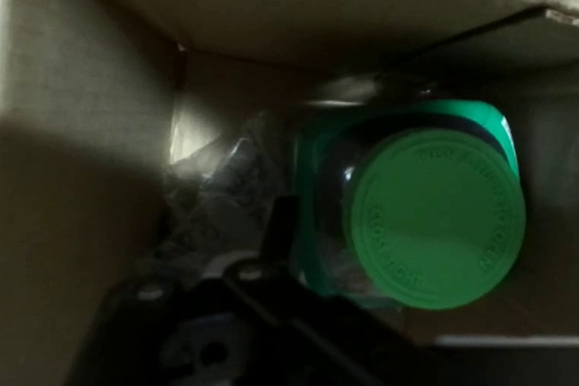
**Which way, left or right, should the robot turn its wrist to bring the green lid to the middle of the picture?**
right

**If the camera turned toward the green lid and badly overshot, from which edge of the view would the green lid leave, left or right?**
left

